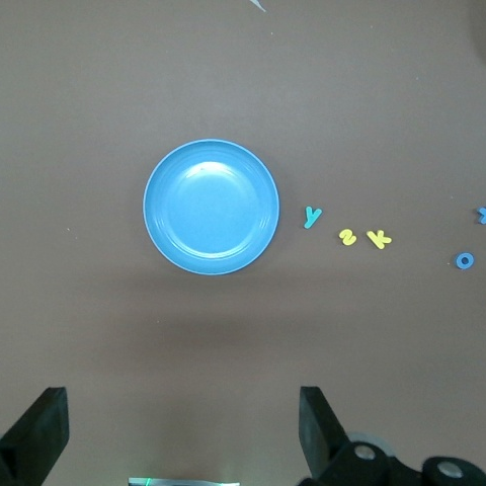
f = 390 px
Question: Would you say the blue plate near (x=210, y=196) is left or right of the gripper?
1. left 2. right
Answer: 2

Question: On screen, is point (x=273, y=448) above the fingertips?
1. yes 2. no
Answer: 2

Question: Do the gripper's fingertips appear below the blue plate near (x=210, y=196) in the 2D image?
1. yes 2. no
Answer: 1

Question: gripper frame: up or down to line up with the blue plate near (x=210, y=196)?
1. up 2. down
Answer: 1

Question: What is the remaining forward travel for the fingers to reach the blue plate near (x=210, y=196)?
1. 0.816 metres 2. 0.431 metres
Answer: 2

